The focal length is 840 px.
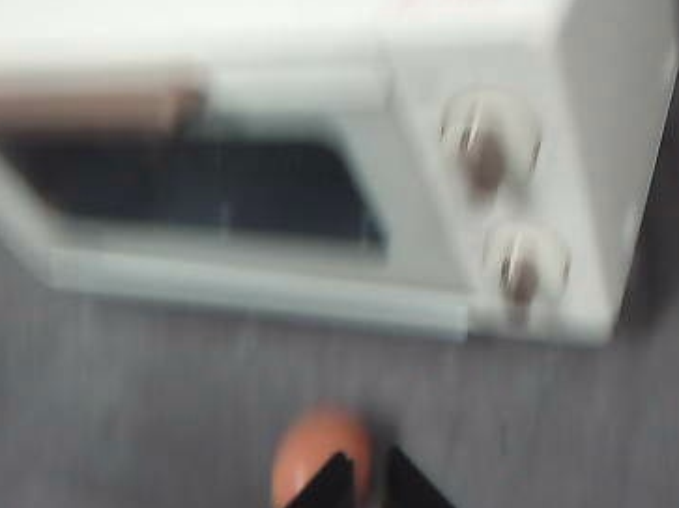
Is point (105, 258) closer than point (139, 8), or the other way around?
point (139, 8)

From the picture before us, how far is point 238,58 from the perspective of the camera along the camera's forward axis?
32.6 cm

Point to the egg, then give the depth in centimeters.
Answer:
(309, 451), 38.5 centimeters

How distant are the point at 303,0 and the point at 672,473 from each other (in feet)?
0.819

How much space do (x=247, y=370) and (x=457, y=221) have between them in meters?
0.177

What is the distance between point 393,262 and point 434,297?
0.030 meters

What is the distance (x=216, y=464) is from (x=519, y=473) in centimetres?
15.9

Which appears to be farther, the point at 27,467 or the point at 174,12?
the point at 27,467

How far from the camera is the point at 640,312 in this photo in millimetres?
417

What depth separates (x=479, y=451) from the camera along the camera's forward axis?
0.397 meters

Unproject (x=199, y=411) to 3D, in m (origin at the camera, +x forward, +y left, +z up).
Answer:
(0.468, 0.078, -0.088)

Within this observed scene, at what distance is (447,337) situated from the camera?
0.446m

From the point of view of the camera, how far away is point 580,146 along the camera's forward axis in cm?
29.9

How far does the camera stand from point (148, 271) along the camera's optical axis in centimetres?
51.2

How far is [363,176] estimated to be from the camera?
1.189 feet

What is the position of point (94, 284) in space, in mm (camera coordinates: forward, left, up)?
(569, 164, -21)

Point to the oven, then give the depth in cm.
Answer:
(309, 109), 33.7 cm

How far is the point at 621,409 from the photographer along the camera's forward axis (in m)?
0.387

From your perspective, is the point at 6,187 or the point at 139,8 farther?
the point at 6,187
